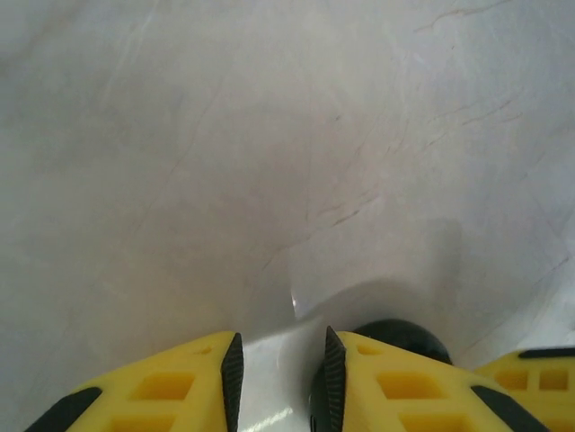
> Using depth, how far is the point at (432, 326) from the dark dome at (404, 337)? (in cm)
Roughly 2.4 cm.
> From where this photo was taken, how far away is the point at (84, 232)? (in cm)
Maybe 7.2 cm.
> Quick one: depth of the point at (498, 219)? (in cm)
13.0 cm.
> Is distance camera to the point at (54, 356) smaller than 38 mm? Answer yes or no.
no
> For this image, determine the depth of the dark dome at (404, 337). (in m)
0.110 m.
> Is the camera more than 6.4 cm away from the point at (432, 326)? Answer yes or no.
yes
